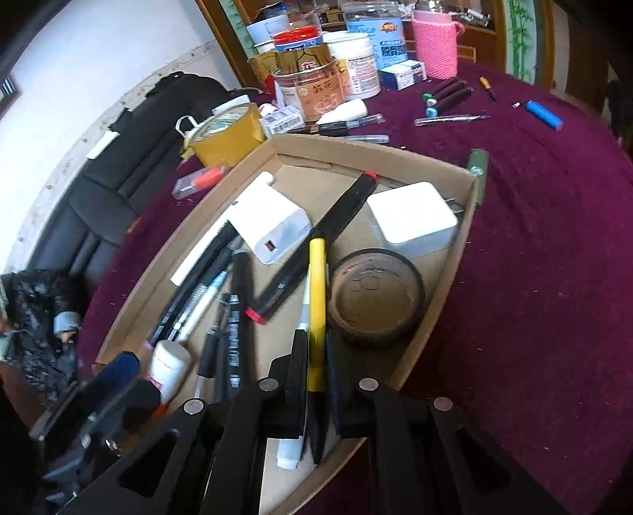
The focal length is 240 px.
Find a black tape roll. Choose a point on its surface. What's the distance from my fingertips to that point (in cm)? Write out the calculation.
Where the fingertips would meet: pixel (314, 340), depth ≈ 12.9 cm
Black tape roll: pixel (376, 288), depth ≈ 14.8 cm
Forward = object depth − fingertip depth = 14.8 − 12.9 = 1.9 cm
Right of the fingertips ≈ 3.9 cm
Down from the fingertips ≈ -2.7 cm
Straight-line distance = √(forward² + right² + down²) = √(1.9² + 3.9² + (-2.7)²) = 5.1 cm
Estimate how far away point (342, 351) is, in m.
0.100
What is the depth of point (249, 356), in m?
0.140
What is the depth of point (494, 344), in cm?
11.7
